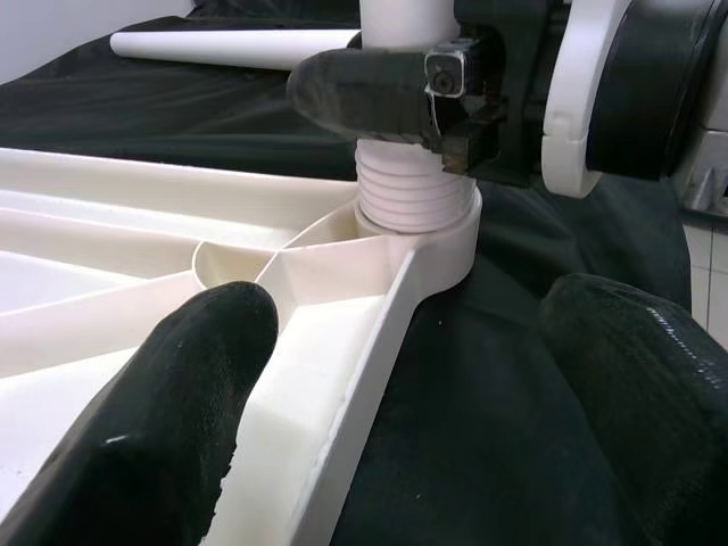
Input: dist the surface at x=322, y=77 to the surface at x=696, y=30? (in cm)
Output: Approximately 10.2 centimetres.
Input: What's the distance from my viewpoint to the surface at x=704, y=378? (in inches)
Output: Approximately 2.4 inches.
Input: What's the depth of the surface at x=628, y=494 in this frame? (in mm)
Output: Approximately 71 millimetres.
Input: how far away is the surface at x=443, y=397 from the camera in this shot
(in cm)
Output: Approximately 19.5 centimetres.
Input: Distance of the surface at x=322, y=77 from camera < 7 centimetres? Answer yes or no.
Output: No.
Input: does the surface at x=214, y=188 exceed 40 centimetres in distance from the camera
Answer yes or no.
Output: No.
